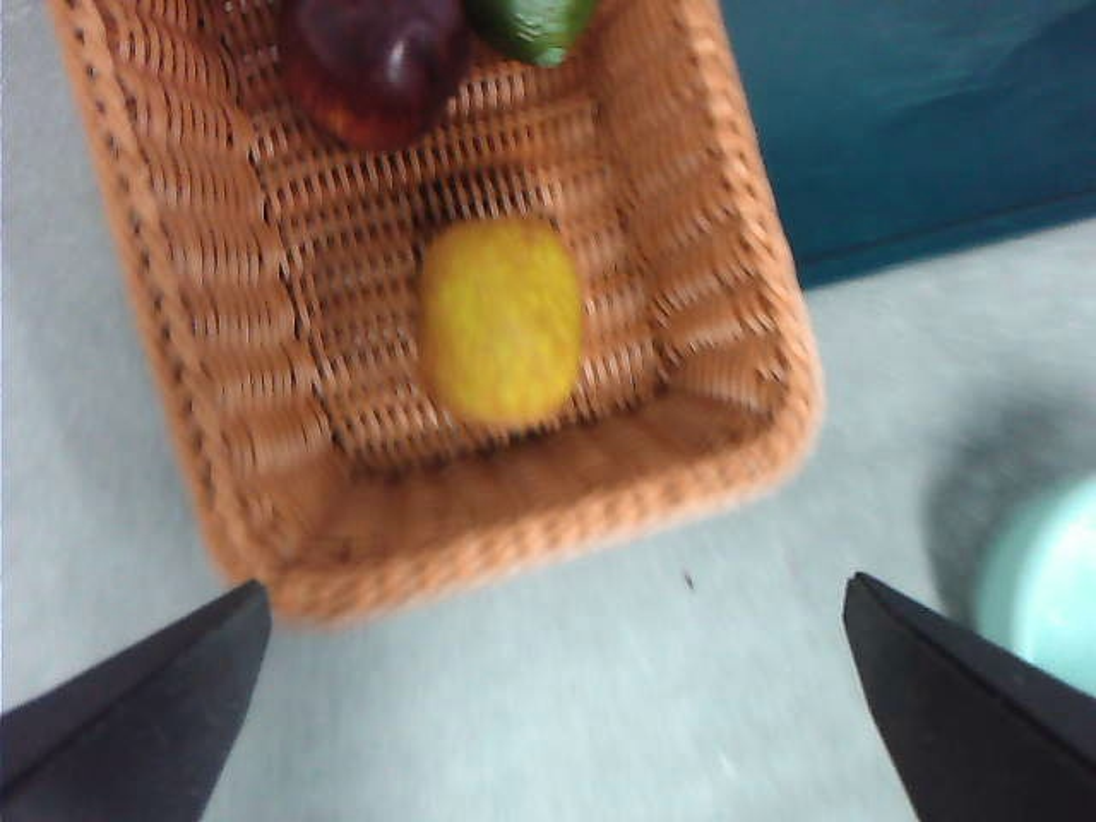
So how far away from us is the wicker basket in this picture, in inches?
9.6
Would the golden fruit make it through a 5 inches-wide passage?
yep
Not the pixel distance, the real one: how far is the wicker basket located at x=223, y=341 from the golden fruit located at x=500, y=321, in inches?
3.4
